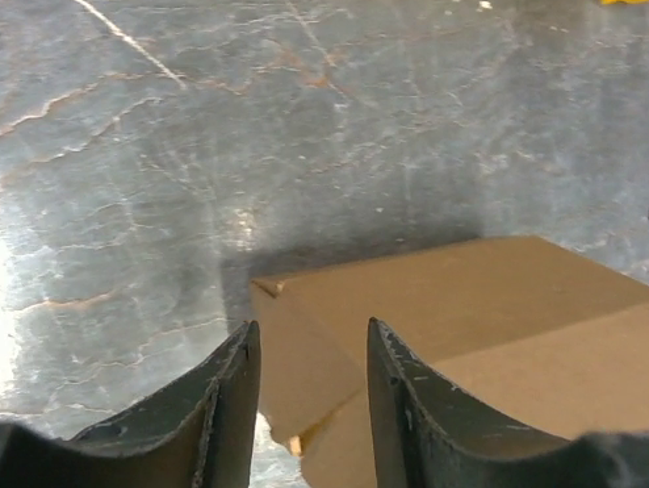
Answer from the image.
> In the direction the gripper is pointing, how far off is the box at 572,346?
That'd be 3.3 centimetres.
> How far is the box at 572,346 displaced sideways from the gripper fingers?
11.0 centimetres right to line up with the box at 572,346.
